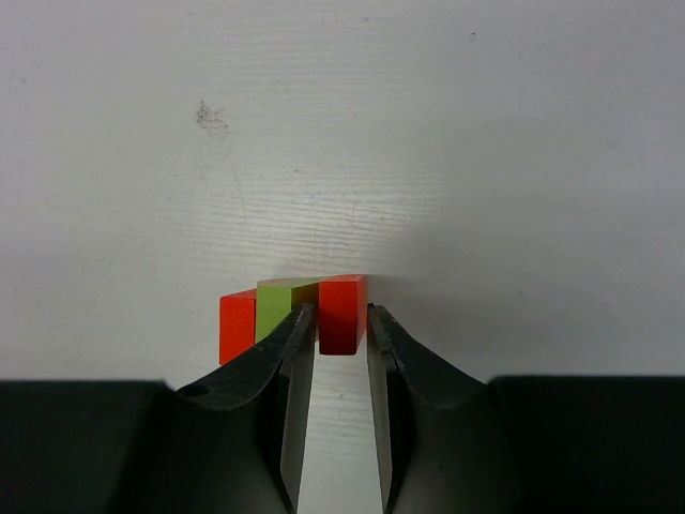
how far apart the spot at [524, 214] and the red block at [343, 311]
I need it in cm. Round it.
About 11 centimeters.
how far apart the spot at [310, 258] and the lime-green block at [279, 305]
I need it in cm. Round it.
About 8 centimeters.
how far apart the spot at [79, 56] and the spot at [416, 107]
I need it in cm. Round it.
About 19 centimeters.
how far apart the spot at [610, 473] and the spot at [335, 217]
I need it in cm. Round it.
About 19 centimeters.
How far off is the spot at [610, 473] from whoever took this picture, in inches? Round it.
About 1 inch.
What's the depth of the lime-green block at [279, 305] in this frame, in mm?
About 141 millimeters.
